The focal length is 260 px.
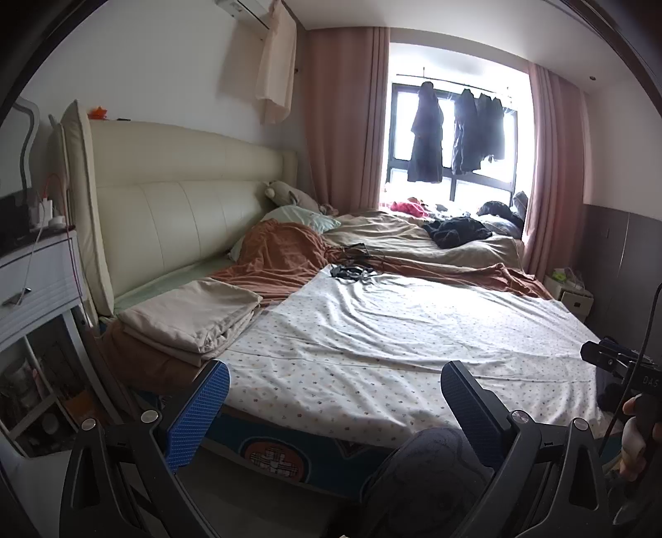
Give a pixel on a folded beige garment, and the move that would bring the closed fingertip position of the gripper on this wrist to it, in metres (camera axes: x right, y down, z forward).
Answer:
(193, 314), offset (-0.359, 0.033, 0.452)

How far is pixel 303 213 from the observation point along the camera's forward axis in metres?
1.38

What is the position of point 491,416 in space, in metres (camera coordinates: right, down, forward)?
(0.054, 0.043, 0.065)

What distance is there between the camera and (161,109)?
711 mm

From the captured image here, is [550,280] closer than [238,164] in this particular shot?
No

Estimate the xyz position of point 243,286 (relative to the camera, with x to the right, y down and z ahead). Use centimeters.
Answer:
(-32.6, -0.8, 89.5)

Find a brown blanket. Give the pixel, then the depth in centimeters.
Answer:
(281,258), 110.6 centimeters

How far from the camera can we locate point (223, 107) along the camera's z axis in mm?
1097

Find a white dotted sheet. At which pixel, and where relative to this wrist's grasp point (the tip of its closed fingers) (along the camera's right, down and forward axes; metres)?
(397, 335), offset (0.173, 0.090, 0.515)

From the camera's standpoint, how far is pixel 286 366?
0.49 m

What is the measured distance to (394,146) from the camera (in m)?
2.47

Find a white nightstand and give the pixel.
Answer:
(37, 290)

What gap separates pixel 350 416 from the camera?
381 millimetres

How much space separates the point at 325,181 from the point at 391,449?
1859 millimetres

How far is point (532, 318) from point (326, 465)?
2.934 ft

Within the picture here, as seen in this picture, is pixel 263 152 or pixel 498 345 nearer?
pixel 498 345

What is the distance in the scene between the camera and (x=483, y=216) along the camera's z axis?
194.1cm

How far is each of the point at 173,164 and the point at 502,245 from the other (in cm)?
182.3

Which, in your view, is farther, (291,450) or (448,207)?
(448,207)

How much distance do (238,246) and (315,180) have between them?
3.200 feet

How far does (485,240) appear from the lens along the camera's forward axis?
55.56 inches
